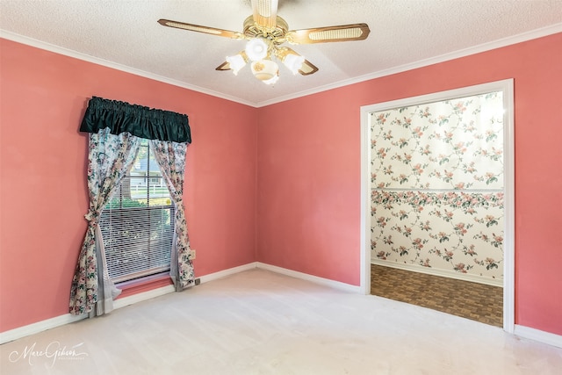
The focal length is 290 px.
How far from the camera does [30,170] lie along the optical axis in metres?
2.42

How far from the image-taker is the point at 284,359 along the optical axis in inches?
82.3

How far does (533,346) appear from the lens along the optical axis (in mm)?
2232

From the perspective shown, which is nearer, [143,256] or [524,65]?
[524,65]

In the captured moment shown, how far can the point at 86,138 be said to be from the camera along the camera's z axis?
2.72 m

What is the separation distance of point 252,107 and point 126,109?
1.86m

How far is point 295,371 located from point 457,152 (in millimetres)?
3471

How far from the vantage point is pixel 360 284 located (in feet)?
10.9

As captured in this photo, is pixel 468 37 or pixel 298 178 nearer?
pixel 468 37

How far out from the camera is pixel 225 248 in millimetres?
3957

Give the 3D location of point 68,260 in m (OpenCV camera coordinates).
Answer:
(-1.92, 0.66, 2.62)

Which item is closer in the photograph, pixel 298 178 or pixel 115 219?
pixel 115 219

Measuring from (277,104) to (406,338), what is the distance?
316cm

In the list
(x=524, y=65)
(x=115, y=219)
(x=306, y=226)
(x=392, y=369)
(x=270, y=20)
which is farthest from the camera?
(x=306, y=226)

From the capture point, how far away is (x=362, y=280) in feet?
10.8

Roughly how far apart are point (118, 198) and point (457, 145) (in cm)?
422

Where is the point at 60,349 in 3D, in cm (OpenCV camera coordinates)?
(-168, 123, 221)

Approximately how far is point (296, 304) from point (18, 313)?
7.88 feet

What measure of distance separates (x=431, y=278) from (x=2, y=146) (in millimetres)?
4771

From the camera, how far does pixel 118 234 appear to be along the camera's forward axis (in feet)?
9.73

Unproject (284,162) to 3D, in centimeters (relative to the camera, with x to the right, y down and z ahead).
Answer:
(6, -34, 405)

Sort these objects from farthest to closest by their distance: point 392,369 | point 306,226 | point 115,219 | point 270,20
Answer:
point 306,226 → point 115,219 → point 392,369 → point 270,20

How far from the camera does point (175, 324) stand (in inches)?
102
